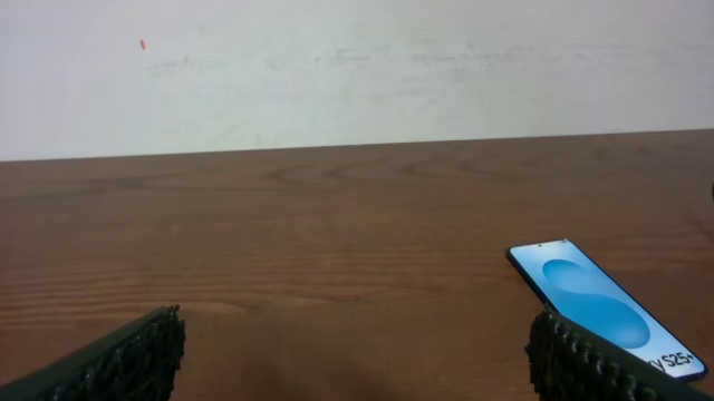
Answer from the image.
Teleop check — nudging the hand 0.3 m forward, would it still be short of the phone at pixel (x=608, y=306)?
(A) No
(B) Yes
A
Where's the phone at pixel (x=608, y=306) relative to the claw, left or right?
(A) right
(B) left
A
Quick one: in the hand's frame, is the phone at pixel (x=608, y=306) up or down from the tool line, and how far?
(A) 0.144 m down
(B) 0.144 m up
A
